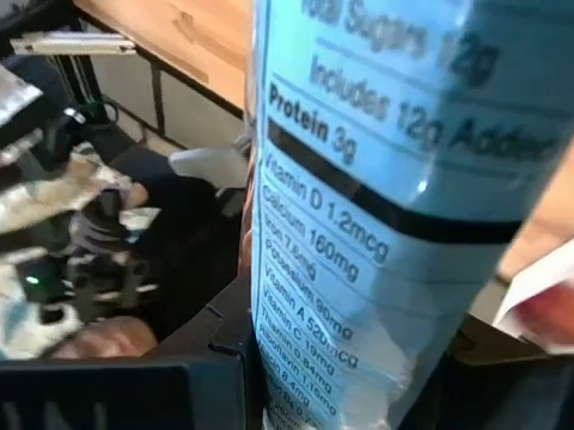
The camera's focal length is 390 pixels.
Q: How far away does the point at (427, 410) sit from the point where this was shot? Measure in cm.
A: 6.6
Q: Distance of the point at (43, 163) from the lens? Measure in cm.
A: 71.3
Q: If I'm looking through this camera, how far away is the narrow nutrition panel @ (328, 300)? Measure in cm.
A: 6.4
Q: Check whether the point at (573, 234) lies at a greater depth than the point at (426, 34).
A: Yes.
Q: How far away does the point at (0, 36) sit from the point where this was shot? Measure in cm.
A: 49.8
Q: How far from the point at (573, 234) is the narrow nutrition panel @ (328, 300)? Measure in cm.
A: 42.4
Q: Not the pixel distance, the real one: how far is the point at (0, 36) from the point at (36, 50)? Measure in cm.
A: 4.0
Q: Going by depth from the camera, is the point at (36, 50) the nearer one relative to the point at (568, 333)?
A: No.
